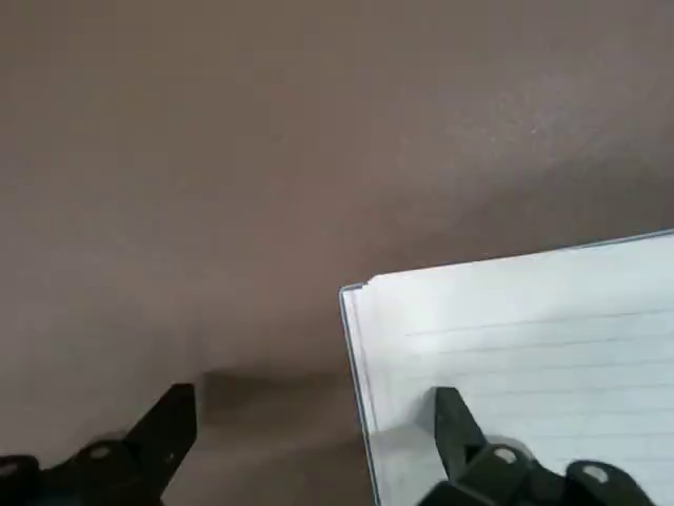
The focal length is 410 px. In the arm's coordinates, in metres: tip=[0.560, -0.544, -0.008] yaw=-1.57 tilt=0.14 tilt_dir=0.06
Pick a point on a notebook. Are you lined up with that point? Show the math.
Notebook: pixel (553, 342)
Going straight down, the gripper lands at: (317, 391)
Error right in the picture ≈ 0.082 m
Error up in the picture ≈ 0.022 m
Picture right, in the arm's axes = (cos(yaw), sin(yaw)) = (cos(-1.57), sin(-1.57)) = (0.001, -1.000)
Picture up, in the arm's axes = (-sin(yaw), cos(yaw)) = (1.000, 0.001)
Move = error right · picture right + error up · picture up = 0.082 · (0.001, -1.000) + 0.022 · (1.000, 0.001) = (0.022, -0.082) m
Goal = tip + move = (0.560, -0.544) + (0.022, -0.082) = (0.582, -0.626) m
Length of the move = √(0.022² + (-0.082)²) = 0.085 m
Lined up (within 0.02 m)? 0.085 ≥ 0.02, so no
